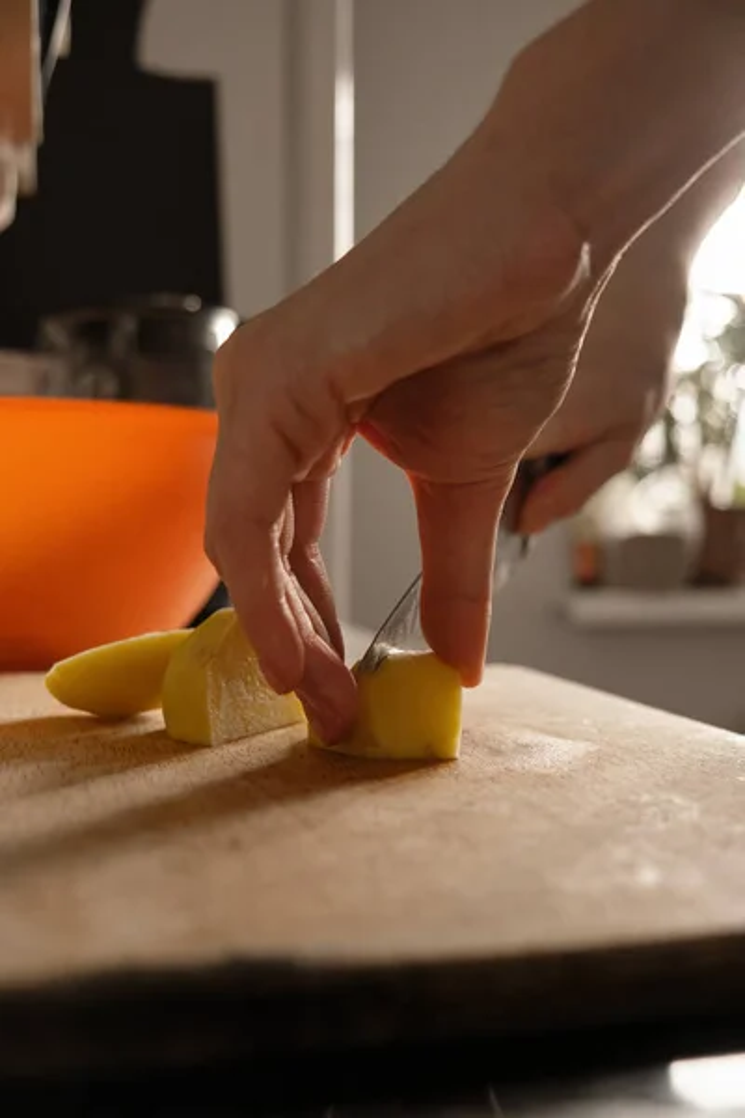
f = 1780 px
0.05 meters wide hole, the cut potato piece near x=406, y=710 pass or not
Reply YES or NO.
YES.
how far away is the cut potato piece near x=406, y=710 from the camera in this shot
About 0.49 meters.
